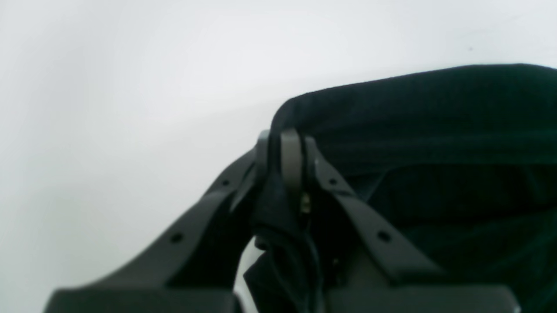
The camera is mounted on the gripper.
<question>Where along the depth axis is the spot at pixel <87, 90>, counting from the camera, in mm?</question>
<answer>148 mm.</answer>
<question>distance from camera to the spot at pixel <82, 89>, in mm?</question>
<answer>148 mm, roughly.</answer>
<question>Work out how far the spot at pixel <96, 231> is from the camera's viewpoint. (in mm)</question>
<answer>I'd say 151 mm.</answer>
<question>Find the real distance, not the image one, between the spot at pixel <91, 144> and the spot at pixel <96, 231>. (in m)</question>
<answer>Around 0.056 m, point to point.</answer>
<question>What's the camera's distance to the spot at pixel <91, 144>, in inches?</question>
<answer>Maybe 5.9 in.</answer>
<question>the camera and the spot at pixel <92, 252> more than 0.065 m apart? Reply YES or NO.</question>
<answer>YES</answer>
